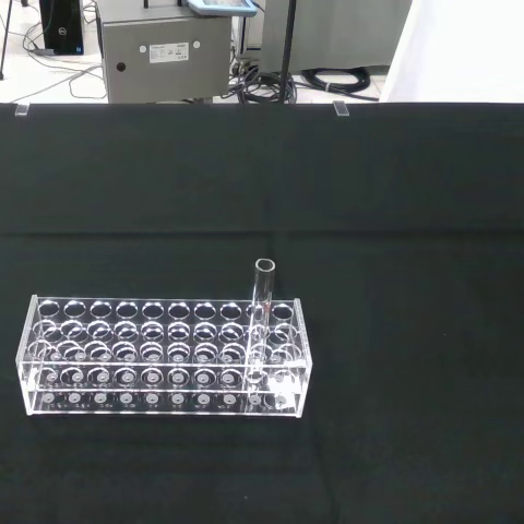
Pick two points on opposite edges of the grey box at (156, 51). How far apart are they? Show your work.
Physical size ≈ 40.4 cm
Edges: (103, 51), (229, 51)
Size in the image = 229 - 103 = 126 px
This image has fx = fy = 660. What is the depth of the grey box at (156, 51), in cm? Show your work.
Distance from the camera = focal length * physical size / size in the image = 660 * 40.4 / 126 = 211.6 cm
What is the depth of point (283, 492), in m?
0.550
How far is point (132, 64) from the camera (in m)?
2.117
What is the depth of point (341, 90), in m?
2.498
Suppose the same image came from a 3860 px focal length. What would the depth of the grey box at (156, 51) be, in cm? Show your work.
Distance from the camera = focal length * physical size / size in the image = 3860 * 40.4 / 126 = 1237.7 cm
